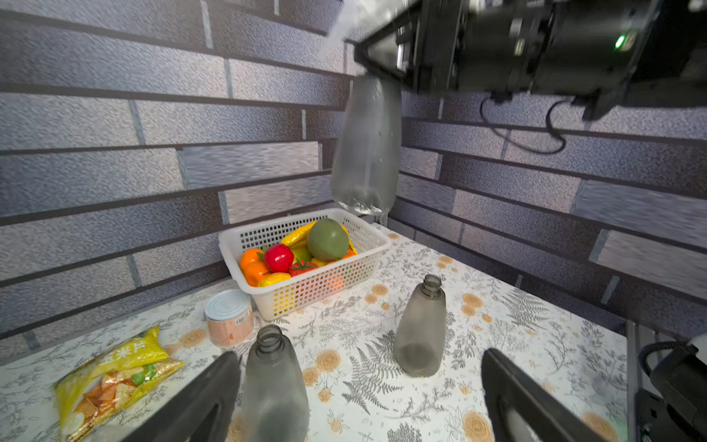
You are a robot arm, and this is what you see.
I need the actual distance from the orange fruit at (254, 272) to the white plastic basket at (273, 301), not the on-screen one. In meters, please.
0.112 metres
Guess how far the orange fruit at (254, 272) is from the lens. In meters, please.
0.536 metres
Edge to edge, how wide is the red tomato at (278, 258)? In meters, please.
0.059 metres
